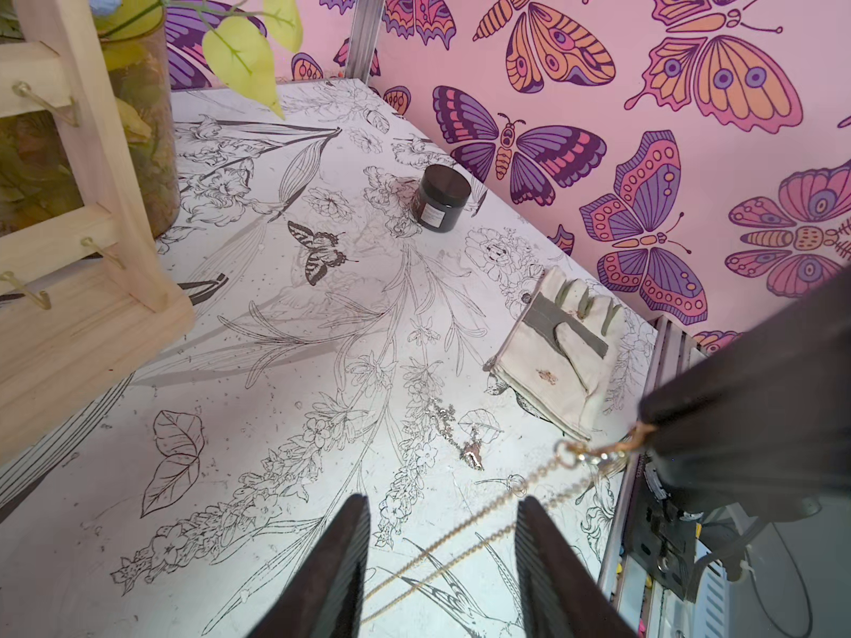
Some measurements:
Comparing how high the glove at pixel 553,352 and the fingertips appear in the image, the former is higher.
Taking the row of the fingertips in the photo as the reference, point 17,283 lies above it.
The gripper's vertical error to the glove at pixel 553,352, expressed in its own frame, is 159 mm down.
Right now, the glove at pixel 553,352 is 384 mm from the gripper tips.
